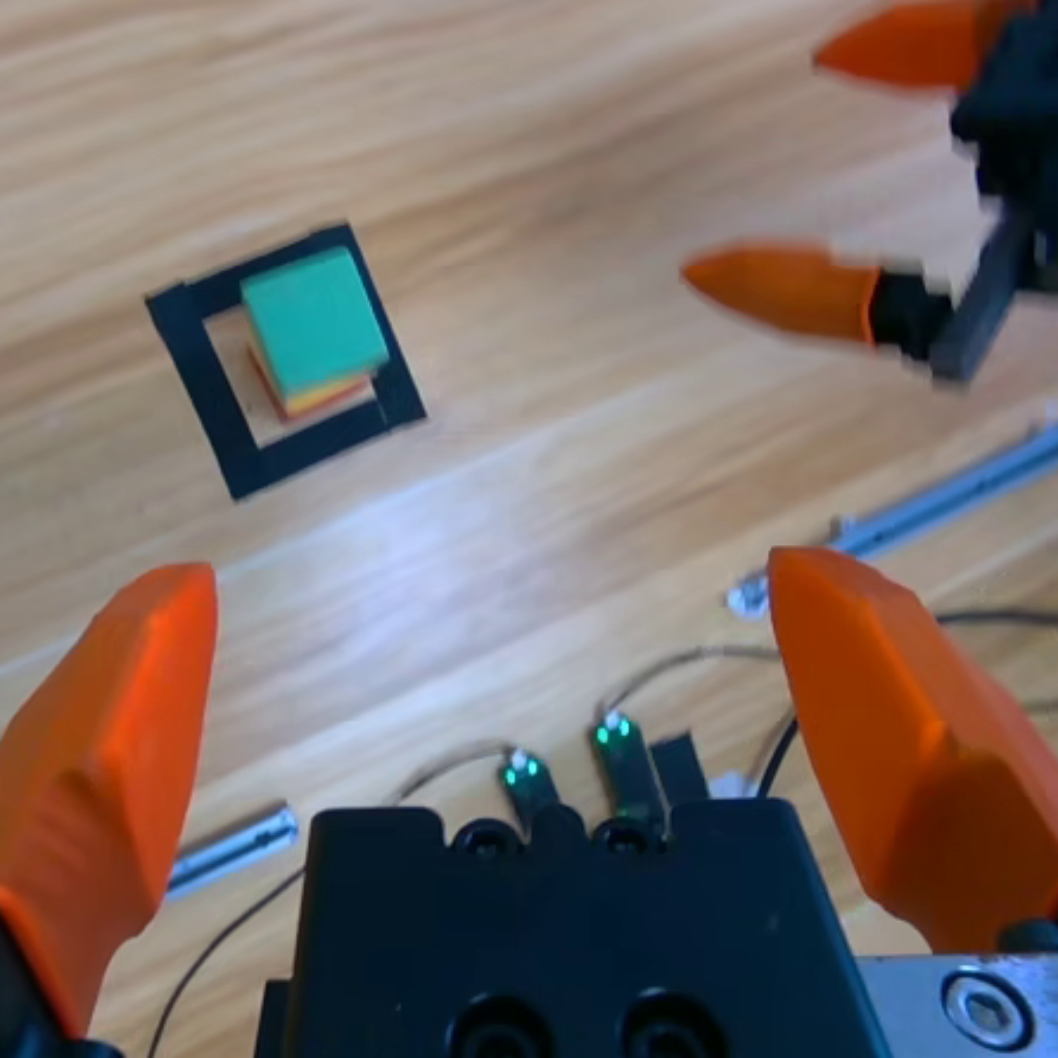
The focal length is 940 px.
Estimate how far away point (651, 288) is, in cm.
47.5
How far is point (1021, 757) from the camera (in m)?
0.091
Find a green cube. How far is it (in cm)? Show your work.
Position in the image: (309, 307)
Edge pixels: (294, 264), (334, 378)
Apparent size = sqrt((334 - 294)^2 + (378 - 264)^2) = 121 px
Real size ≈ 4.2 cm
Distance = focal length * real size / apparent size = 940 * 4.2 / 121 = 32.6 cm
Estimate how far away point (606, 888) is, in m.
0.072
